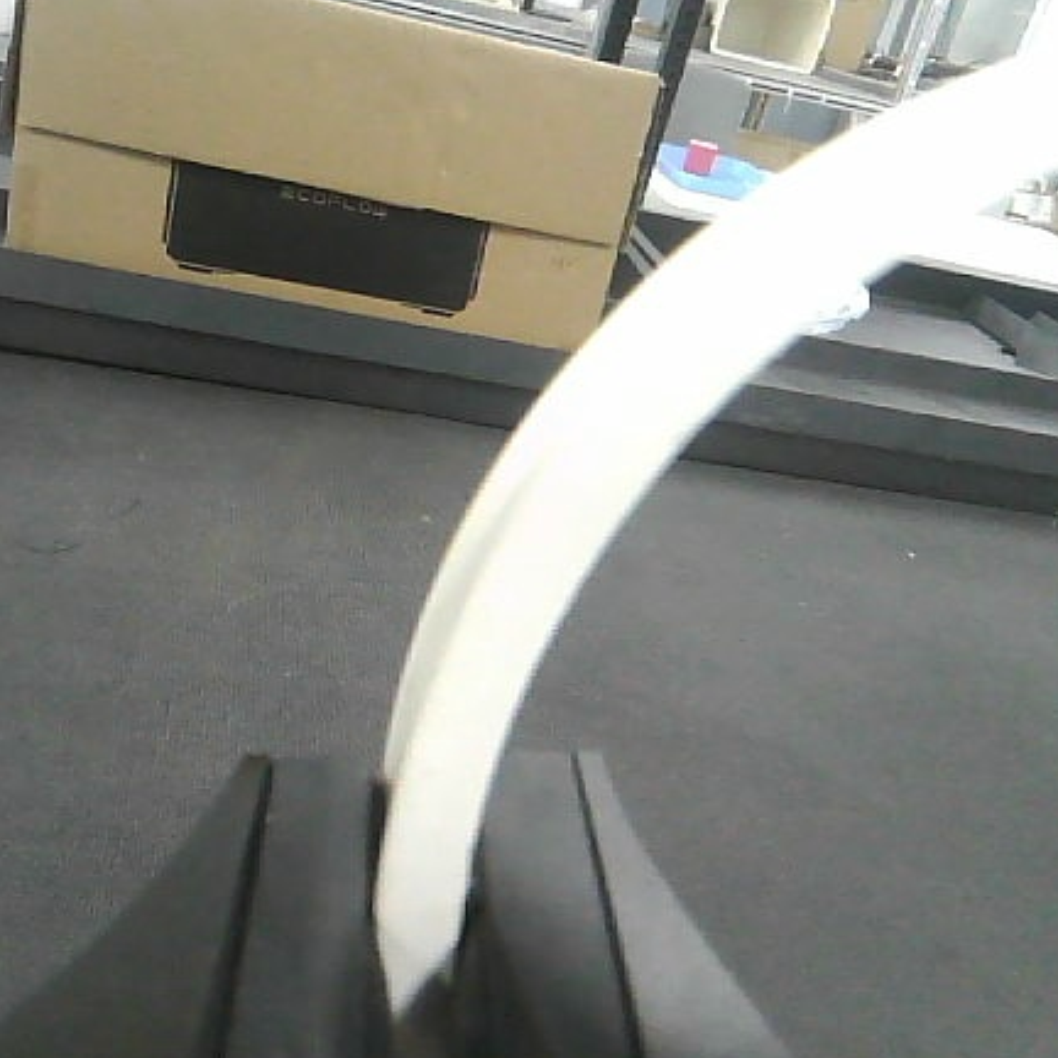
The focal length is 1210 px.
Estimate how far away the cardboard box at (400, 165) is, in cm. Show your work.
True span ≈ 44.9 cm
Endpoints: (20, 90), (625, 210)
Span in pixels = sqrt((625 - 20)^2 + (210 - 90)^2) = 617 px
Depth = focal length * true span / span in pixels = 1210 * 44.9 / 617 = 88.1 cm
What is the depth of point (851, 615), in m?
0.835
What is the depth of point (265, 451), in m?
0.861
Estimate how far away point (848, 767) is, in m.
0.681
